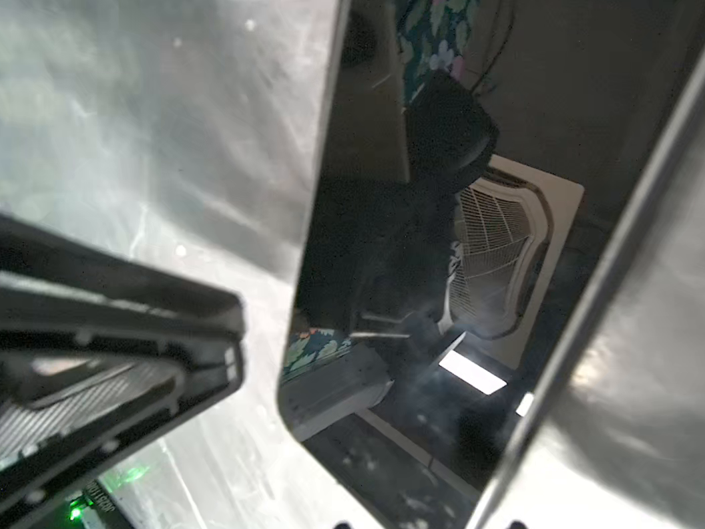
Distance, the surface at (x=481, y=513) to the surface at (x=451, y=405)?
=> about 2.8 cm
Give the depth of the surface at (x=242, y=432) relative to the camera.
=> about 20.4 cm
Is distance camera to the surface at (x=95, y=134) smaller than 40 cm? Return a boolean.
=> true
Estimate the distance between the camera and the surface at (x=676, y=274).
=> about 7.6 cm
